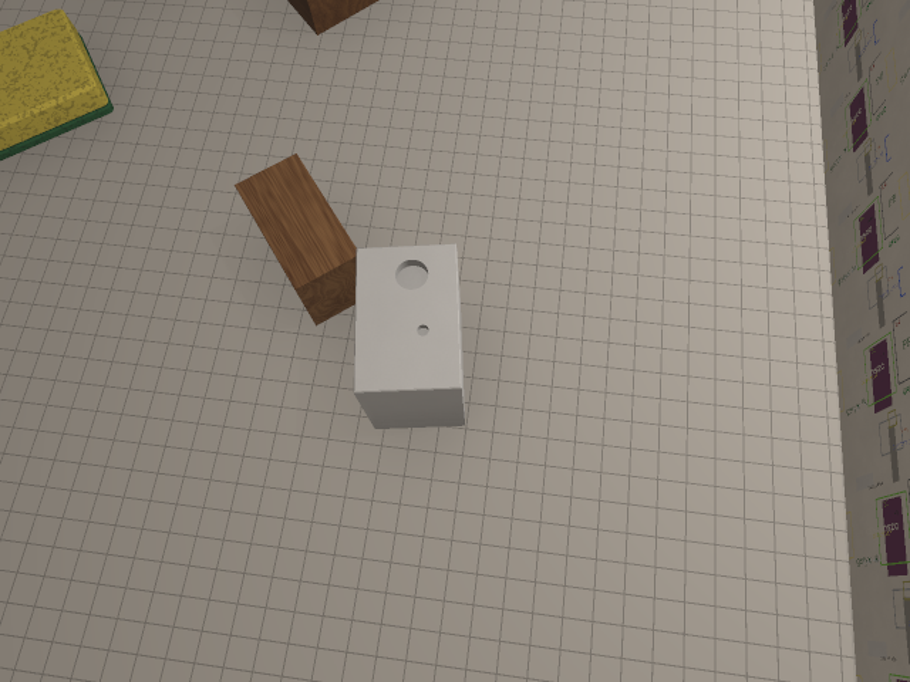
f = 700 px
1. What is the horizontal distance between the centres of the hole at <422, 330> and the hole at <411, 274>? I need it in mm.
Approx. 27 millimetres
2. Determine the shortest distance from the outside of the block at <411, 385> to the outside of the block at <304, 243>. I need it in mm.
Approx. 6 millimetres
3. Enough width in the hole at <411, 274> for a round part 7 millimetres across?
Yes
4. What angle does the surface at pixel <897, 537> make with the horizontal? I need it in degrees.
Approx. 90 degrees
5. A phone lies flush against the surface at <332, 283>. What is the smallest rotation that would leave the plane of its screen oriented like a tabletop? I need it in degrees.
Approx. 90 degrees
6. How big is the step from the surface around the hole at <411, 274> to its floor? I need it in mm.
Approx. 6 millimetres
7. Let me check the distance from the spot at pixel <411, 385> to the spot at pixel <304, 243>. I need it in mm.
Approx. 97 millimetres
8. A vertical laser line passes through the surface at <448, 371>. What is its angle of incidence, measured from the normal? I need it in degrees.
Approx. 0 degrees
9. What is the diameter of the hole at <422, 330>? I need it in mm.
Approx. 5 millimetres
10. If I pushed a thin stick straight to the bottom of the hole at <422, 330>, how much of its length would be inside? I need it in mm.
Approx. 4 millimetres
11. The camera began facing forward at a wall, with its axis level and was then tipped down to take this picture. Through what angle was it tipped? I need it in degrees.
Approx. 69 degrees
